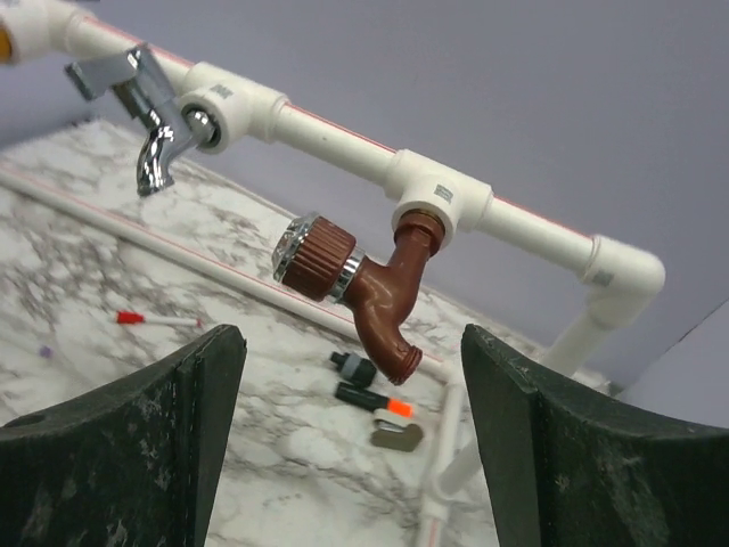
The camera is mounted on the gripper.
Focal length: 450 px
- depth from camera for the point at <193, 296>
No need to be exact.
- 65 centimetres.
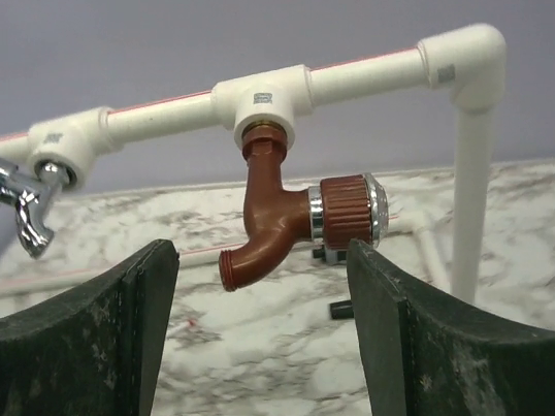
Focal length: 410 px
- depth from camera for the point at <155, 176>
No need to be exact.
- 87 centimetres.
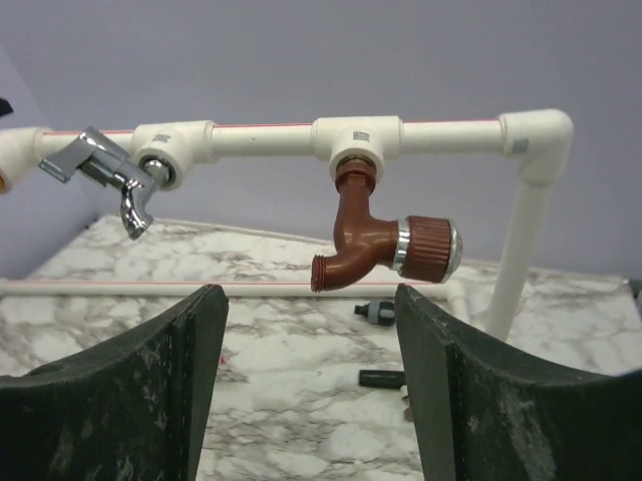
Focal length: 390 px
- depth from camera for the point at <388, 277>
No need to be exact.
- 72 centimetres.
